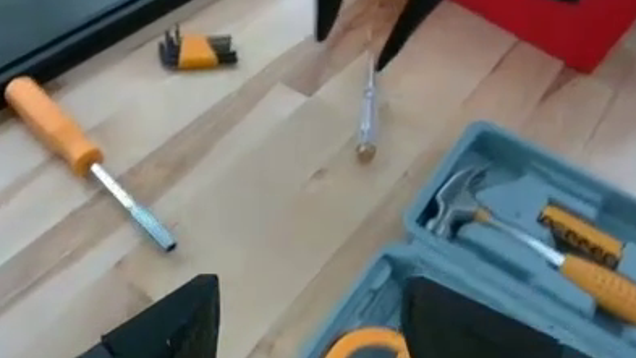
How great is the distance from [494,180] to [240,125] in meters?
0.179

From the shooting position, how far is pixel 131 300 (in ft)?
0.907

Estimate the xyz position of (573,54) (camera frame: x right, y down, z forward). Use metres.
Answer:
(0.218, -0.106, 0.474)

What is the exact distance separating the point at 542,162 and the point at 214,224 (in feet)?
0.733

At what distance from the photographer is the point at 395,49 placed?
0.302 m

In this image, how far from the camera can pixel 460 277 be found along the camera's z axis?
0.958ft

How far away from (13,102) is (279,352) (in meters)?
0.241

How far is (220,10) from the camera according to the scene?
0.462m

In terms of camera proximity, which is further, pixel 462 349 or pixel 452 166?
pixel 452 166

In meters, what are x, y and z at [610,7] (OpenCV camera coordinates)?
(0.226, -0.133, 0.433)

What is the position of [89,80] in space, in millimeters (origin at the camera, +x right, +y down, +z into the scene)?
(-171, -74, 381)

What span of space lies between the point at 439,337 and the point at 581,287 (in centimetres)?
25.7

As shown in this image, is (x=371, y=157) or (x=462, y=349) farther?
(x=371, y=157)

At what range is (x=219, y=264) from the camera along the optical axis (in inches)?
11.80

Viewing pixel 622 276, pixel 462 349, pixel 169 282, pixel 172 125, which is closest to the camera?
pixel 462 349

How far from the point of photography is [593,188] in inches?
14.19

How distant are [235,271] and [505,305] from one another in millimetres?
150

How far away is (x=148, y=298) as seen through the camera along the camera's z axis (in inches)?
10.98

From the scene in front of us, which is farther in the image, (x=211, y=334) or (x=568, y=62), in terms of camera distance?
(x=568, y=62)

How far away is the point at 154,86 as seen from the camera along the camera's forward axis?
38.8 cm

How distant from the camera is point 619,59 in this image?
503mm

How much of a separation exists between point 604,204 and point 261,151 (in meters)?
0.230

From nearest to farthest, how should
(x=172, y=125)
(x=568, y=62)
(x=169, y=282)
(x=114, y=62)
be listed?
(x=169, y=282) → (x=172, y=125) → (x=114, y=62) → (x=568, y=62)
